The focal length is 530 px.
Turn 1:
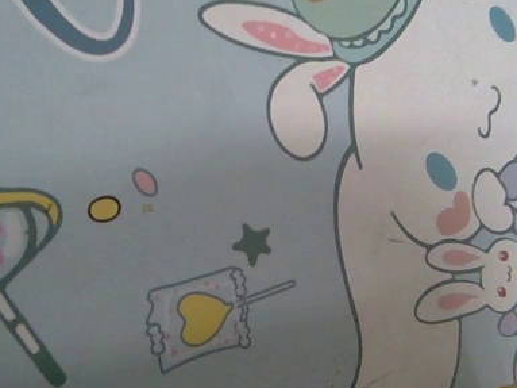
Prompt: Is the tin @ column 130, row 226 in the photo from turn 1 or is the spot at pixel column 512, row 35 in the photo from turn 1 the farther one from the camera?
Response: the spot at pixel column 512, row 35 in the photo from turn 1

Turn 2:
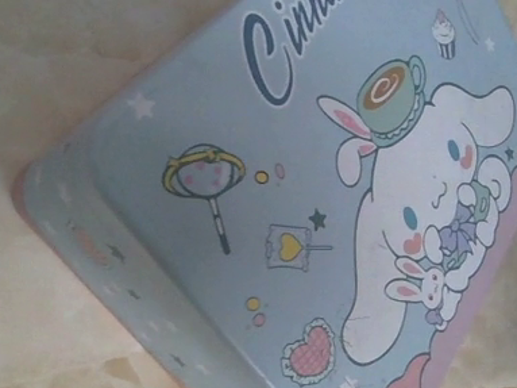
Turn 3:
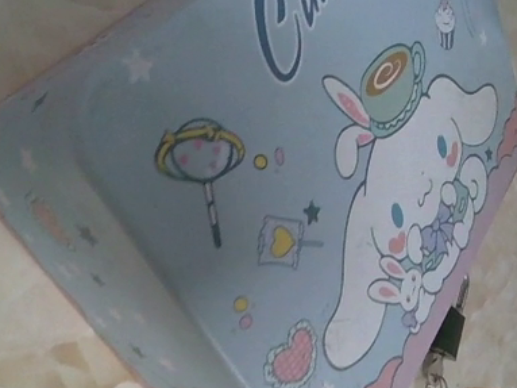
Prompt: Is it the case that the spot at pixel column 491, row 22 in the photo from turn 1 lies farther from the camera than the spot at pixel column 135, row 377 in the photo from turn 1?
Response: yes

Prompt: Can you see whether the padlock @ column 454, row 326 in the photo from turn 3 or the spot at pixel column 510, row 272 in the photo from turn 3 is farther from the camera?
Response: the spot at pixel column 510, row 272 in the photo from turn 3

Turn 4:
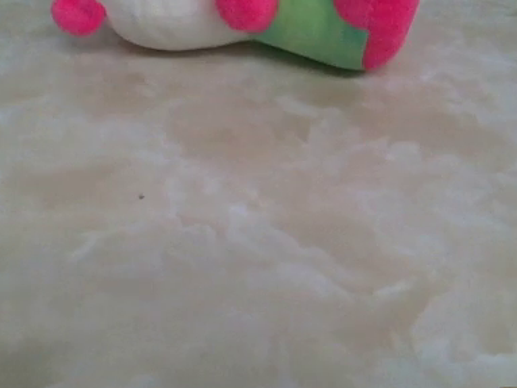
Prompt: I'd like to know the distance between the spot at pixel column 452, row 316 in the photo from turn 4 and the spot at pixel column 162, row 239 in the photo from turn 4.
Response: about 0.111 m

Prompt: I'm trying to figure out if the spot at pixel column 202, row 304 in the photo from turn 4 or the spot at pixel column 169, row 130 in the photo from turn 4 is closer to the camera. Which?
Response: the spot at pixel column 202, row 304 in the photo from turn 4

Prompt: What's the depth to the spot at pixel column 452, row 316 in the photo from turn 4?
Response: about 0.191 m

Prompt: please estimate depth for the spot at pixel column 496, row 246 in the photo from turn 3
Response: about 0.401 m

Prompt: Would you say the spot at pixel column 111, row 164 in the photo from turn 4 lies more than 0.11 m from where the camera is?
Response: yes

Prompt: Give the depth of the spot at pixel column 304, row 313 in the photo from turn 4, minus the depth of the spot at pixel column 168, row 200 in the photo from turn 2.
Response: 0.073 m

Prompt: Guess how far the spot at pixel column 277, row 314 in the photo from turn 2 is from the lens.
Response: about 0.131 m

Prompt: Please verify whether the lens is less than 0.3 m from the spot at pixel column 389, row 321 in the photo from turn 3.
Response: yes

